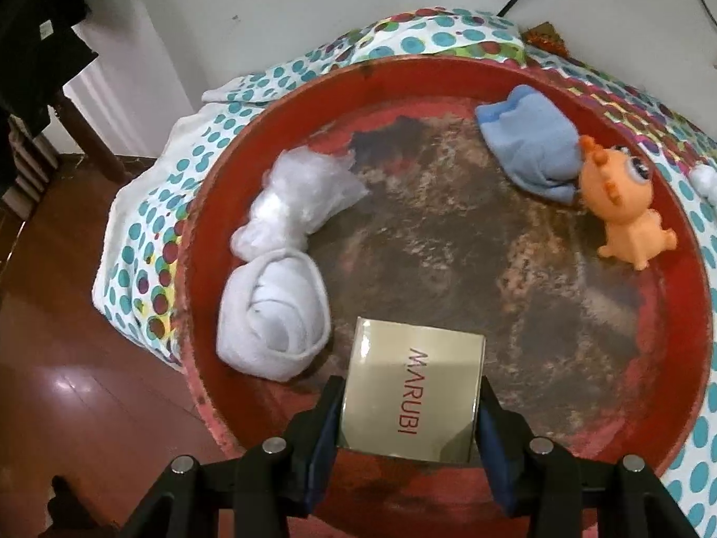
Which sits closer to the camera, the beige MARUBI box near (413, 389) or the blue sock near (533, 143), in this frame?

The beige MARUBI box

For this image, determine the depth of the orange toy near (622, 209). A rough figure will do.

14 cm

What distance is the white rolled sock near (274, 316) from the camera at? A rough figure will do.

12 cm

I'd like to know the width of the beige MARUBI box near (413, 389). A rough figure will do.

4 cm

